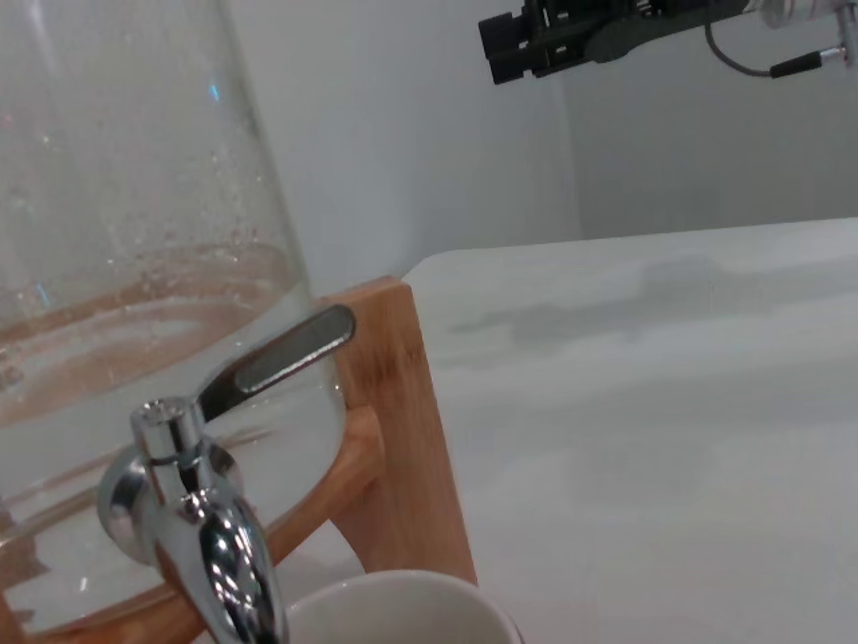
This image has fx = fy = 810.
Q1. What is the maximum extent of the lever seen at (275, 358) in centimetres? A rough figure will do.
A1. 4 cm

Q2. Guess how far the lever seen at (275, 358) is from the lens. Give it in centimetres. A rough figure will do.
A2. 18 cm

